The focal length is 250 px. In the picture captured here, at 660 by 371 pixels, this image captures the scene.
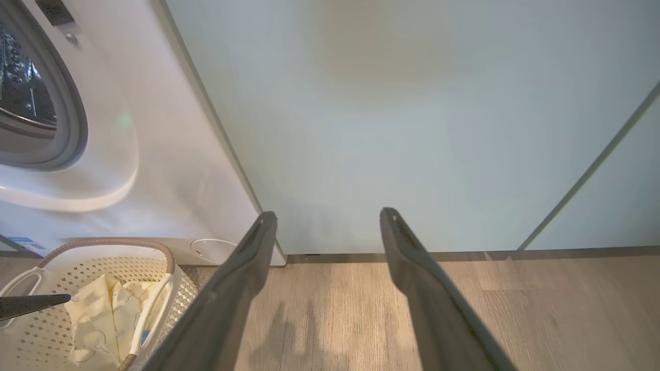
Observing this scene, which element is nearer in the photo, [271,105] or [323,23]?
[323,23]

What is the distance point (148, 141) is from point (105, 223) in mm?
253

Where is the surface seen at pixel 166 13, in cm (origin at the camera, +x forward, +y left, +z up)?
(18.0, 12.2, 13.2)

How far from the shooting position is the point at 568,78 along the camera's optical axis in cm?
20.7

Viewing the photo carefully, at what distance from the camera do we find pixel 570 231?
390 mm

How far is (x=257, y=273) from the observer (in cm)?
7.9

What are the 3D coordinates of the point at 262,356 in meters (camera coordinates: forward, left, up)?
(0.437, 0.118, -0.298)

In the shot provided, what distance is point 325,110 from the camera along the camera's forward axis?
23.7 centimetres

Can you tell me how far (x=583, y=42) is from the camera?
7.28 inches

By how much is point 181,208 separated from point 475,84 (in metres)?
0.397

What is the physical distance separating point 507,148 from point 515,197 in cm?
10.1

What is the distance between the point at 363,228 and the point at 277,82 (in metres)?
0.256

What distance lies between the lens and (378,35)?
0.612 feet

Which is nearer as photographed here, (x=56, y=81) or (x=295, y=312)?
(x=56, y=81)

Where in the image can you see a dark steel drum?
[20, 87]

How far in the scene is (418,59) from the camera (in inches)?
7.83

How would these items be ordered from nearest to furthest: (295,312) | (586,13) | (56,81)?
(586,13), (56,81), (295,312)

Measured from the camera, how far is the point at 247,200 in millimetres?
350
